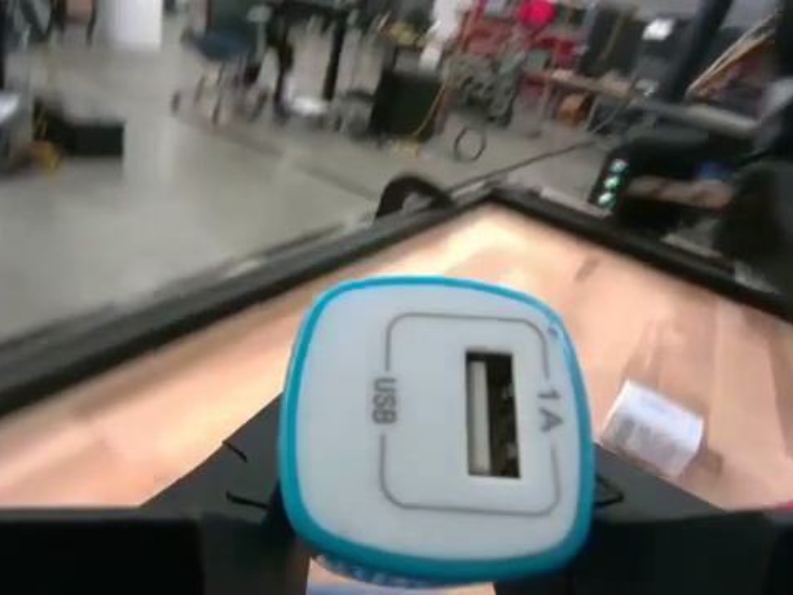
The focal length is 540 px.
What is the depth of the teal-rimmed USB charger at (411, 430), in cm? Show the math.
Physical size ≈ 3.7 cm
Edge pixels: (281, 430), (588, 430)
Apparent size = 588 − 281 = 307 px
Depth = focal length × physical size / apparent size = 540 × 3.7 / 307 = 6.5 cm
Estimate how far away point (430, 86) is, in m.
3.986
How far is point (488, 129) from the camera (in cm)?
518.2
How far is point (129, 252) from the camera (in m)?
2.044
